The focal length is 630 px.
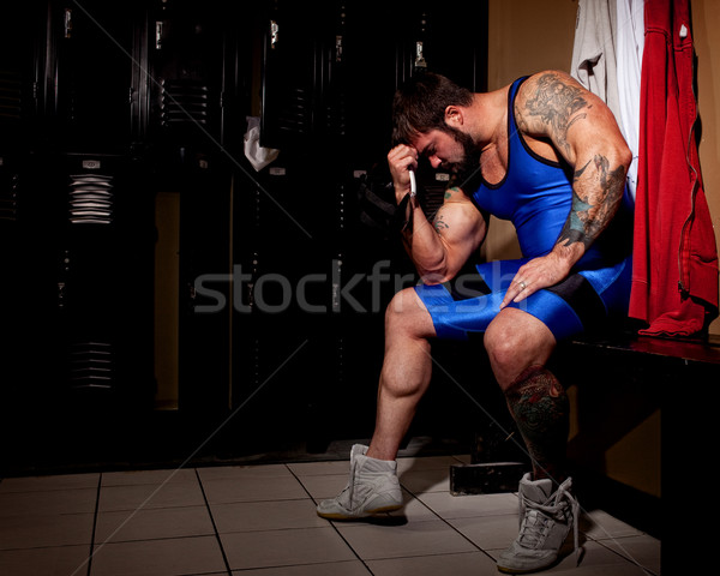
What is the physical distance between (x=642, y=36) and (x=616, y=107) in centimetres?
21

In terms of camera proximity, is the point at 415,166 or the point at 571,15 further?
the point at 571,15

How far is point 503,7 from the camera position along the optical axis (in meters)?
3.02

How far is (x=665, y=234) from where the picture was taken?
1.66 meters

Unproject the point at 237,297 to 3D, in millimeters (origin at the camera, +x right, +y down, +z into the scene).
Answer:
(-534, 39, 2730)

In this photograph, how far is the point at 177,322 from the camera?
11.4 ft

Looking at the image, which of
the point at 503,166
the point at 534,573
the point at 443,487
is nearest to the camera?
the point at 534,573

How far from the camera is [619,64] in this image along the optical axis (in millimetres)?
1912

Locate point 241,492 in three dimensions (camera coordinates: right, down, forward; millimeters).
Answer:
(-401, 694, 2135)

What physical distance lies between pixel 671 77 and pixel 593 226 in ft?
1.95

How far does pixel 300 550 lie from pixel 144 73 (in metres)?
2.06

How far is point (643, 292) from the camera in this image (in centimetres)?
167

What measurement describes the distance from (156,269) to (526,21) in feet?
7.28

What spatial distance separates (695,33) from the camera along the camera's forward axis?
1.77 m

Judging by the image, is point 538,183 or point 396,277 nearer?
point 538,183

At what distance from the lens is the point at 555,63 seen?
8.42ft

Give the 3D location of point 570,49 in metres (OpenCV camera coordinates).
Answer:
(0.82, -0.93, 2.46)

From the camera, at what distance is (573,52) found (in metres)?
2.29

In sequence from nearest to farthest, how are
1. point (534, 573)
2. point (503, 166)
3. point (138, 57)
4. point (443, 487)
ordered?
point (534, 573) → point (503, 166) → point (443, 487) → point (138, 57)

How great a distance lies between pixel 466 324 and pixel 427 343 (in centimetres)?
15

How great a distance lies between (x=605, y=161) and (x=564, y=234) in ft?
0.63

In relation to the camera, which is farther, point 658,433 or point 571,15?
point 571,15

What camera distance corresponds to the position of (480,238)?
2059 mm
